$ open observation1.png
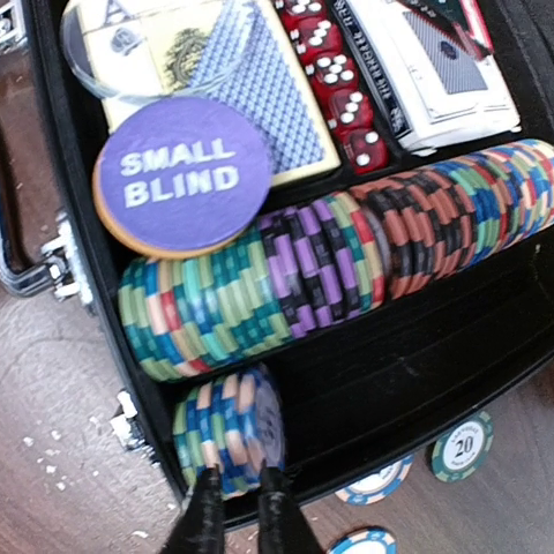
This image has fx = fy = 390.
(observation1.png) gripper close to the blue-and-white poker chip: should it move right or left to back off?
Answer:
left
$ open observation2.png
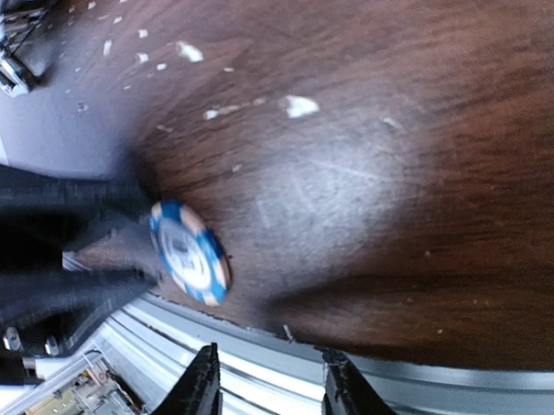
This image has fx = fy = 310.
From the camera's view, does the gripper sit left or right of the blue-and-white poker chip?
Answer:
right
